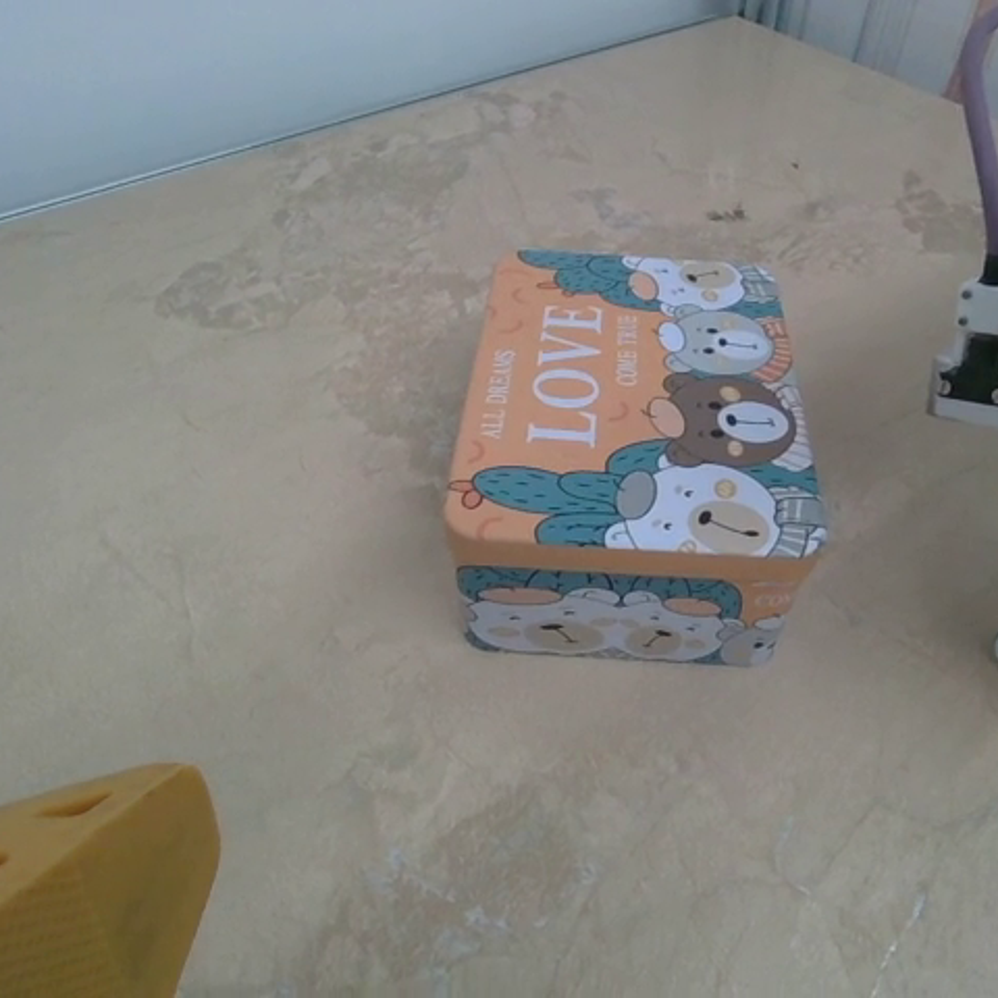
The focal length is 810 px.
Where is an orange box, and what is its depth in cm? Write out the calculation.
Position in the image: (631, 416)
Opposite edges: (453, 447), (816, 468)
Apparent span = sqrt((816 - 453)**2 + (468 - 447)**2) = 364 px
True span ~ 13.0 cm
Distance = focal length * true span / apparent span = 810 * 13.0 / 364 = 28.9 cm
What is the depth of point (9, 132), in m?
0.548
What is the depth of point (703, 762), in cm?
29.2
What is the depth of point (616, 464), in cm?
28.7
